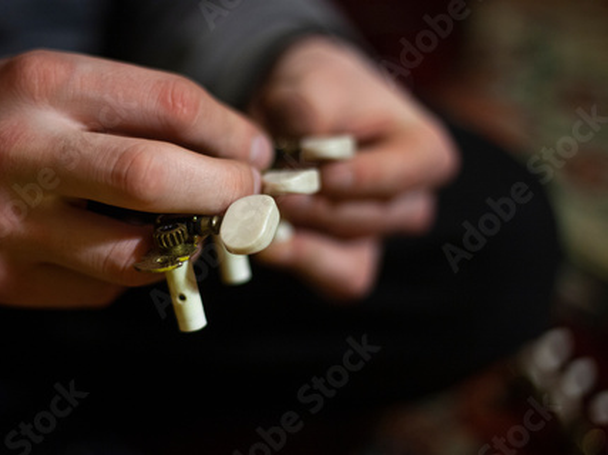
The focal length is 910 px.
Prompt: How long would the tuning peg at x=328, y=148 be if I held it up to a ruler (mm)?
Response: around 18 millimeters

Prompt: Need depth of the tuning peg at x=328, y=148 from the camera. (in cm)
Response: I'd say 29.5 centimeters.

